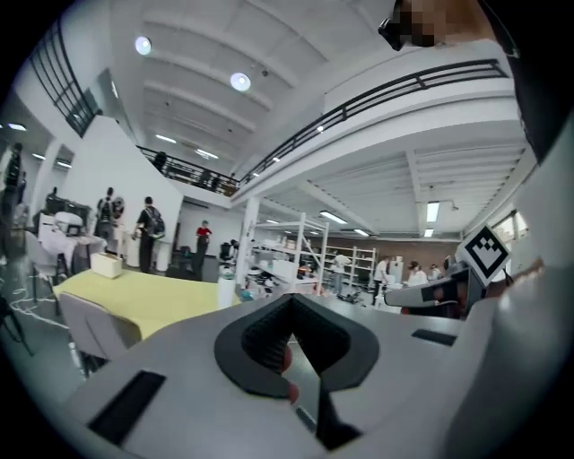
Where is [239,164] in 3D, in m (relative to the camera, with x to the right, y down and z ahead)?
(-2.569, -3.316, 6.474)

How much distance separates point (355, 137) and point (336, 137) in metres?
0.250

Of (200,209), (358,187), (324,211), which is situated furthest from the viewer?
(200,209)

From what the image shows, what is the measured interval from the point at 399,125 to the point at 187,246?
6927 mm

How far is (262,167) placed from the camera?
13.732ft

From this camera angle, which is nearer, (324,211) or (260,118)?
(324,211)

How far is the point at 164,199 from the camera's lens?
9.347ft

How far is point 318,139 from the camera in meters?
1.687

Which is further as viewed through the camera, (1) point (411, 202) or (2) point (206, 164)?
(2) point (206, 164)

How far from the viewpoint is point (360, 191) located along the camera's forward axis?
268.5 centimetres

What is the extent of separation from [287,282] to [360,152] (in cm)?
192.9

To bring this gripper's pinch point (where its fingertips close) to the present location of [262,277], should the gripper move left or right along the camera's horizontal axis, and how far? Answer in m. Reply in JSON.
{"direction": "left", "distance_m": 0.538}

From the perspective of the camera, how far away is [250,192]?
12.019 feet

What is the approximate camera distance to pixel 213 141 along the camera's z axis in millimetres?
6158

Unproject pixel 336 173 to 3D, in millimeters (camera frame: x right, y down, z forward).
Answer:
(873, -986, 2279)

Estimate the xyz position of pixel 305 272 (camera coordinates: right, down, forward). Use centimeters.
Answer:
(27.9, 72.5, 215.6)

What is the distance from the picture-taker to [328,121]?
1985 millimetres

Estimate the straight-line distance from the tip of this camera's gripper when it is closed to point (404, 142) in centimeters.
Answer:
169.3

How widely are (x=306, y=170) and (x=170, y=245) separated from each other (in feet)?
11.648

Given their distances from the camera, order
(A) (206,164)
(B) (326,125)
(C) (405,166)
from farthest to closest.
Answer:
1. (A) (206,164)
2. (B) (326,125)
3. (C) (405,166)

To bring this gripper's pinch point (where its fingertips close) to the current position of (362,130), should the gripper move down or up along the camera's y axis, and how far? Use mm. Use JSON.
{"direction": "up", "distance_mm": 1181}

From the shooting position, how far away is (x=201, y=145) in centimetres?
635.5

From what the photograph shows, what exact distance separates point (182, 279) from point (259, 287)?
1.326 m

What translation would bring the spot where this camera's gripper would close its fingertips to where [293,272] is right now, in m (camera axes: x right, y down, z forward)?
(0.066, 0.566, 1.700)

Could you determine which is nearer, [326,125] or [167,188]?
[326,125]

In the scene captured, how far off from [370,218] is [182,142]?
32.232 ft

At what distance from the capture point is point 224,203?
17.109 feet
